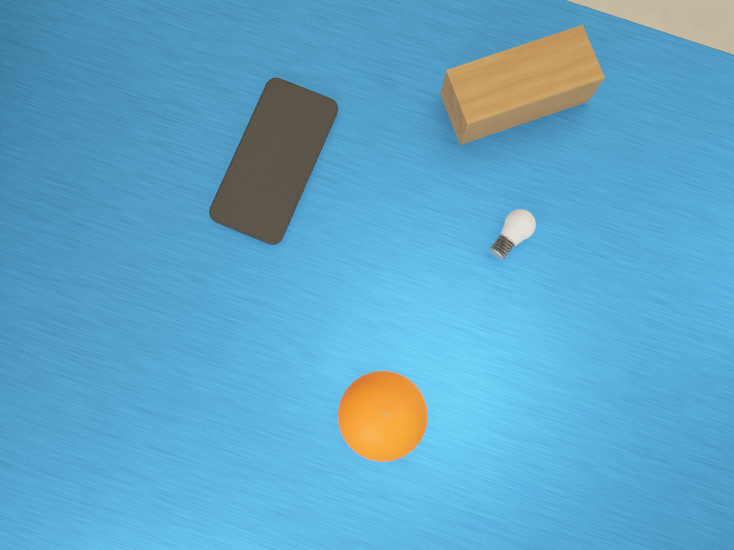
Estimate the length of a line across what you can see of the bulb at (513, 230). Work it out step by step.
True size ≈ 4.8 cm
Edges: (491, 253), (530, 214)
Size in the image = √((530 - 491)² + (253 - 214)²) = 55 px
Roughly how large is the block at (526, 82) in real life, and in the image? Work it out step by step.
True size ≈ 13.6 cm
Edges: (446, 109), (596, 59)
Size in the image = √((596 - 446)² + (109 - 59)²) = 158 px
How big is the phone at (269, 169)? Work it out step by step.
True size ≈ 14.4 cm
Edges: (242, 232), (305, 88)
Size in the image = √((305 - 242)² + (232 - 88)²) = 157 px
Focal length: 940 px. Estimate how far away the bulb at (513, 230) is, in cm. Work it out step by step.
Distance = focal length × true size / size in the image = 940 × 4.8 / 55 = 82.0 cm
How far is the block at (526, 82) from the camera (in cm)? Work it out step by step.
Distance = focal length × true size / size in the image = 940 × 13.6 / 158 = 80.9 cm
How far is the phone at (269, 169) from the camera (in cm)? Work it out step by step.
Distance = focal length × true size / size in the image = 940 × 14.4 / 157 = 86.2 cm
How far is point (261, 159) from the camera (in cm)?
84.0
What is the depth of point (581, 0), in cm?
166.1
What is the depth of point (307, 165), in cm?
84.0
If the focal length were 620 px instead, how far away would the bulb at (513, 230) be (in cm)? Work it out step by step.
Distance = focal length × true size / size in the image = 620 × 4.8 / 55 = 54.1 cm
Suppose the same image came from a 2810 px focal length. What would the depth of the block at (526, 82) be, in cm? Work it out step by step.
Distance = focal length × true size / size in the image = 2810 × 13.6 / 158 = 241.9 cm
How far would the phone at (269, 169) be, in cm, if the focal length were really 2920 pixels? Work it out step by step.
Distance = focal length × true size / size in the image = 2920 × 14.4 / 157 = 267.8 cm
